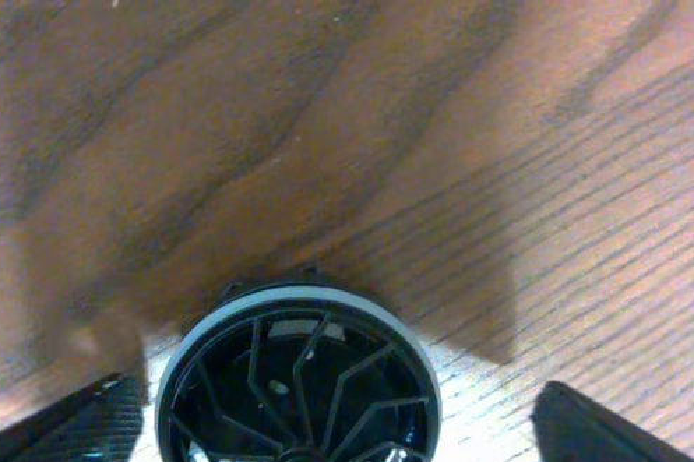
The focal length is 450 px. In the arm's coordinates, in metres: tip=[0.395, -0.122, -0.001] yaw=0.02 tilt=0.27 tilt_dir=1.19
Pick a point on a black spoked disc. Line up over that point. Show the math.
Black spoked disc: pixel (296, 377)
Going straight down, the gripper lands at: (331, 415)
Error right in the image ≈ -0.008 m
Error up in the image ≈ 0.016 m
Image right, in the arm's axes = (cos(yaw), sin(yaw)) = (cos(0.02), sin(0.02)) = (1.000, 0.020)
Image up, in the arm's axes = (-sin(yaw), cos(yaw)) = (-0.020, 1.000)
Move = error right · image right + error up · image up = -0.008 · (1.000, 0.020) + 0.016 · (-0.020, 1.000) = (-0.008, 0.016) m
Goal = tip + move = (0.395, -0.122) + (-0.008, 0.016) = (0.387, -0.106) m
Length of the move = √((-0.008)² + 0.016²) = 0.018 m
Already lined up (within 0.02 m)? 0.018 < 0.02, so yes
